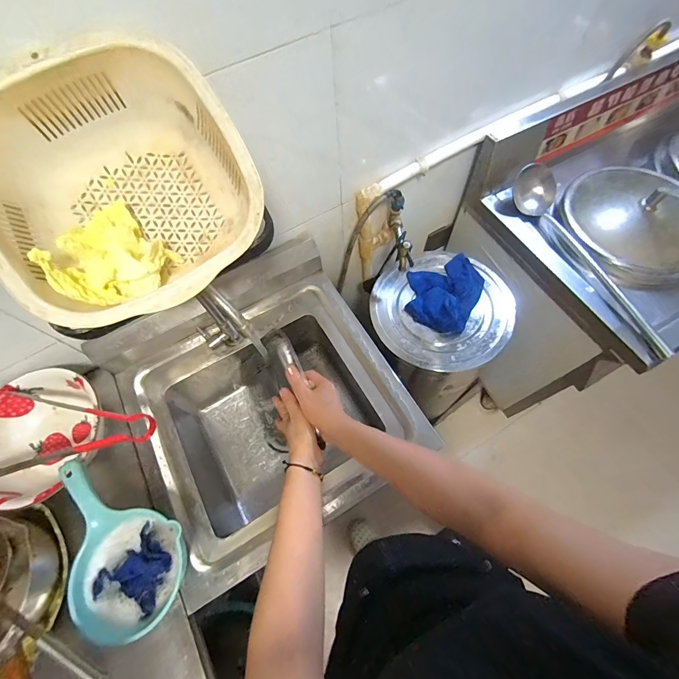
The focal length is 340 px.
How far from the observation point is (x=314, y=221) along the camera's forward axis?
705 millimetres

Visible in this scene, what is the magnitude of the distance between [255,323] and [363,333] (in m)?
0.230

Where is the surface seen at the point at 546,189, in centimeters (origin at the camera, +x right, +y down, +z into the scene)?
(49.3, -35.7, 80.4)

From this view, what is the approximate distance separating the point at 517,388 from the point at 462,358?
47.1 centimetres

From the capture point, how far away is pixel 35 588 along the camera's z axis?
1.613ft

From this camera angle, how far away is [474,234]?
89.7 centimetres

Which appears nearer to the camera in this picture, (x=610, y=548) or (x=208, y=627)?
(x=610, y=548)

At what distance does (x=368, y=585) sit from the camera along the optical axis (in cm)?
47.2

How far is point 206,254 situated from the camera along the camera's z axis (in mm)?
423

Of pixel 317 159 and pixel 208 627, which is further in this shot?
pixel 208 627

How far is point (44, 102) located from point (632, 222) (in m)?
1.020

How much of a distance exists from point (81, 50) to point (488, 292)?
2.583 ft

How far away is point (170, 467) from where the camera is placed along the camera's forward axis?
619mm

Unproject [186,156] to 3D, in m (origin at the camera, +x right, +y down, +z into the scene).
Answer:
(-0.190, -0.228, 0.420)

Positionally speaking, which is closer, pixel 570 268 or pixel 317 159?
pixel 317 159

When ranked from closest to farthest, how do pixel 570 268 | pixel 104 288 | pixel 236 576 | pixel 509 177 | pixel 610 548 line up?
pixel 610 548, pixel 104 288, pixel 236 576, pixel 570 268, pixel 509 177

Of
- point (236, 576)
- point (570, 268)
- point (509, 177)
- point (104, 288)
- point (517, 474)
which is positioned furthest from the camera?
point (517, 474)

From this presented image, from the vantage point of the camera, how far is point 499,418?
1.328 metres

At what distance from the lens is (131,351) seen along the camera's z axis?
2.176 ft

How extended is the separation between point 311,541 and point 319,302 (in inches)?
18.60

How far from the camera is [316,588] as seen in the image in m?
0.362

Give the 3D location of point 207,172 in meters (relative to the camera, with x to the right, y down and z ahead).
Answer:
(-0.163, -0.206, 0.416)
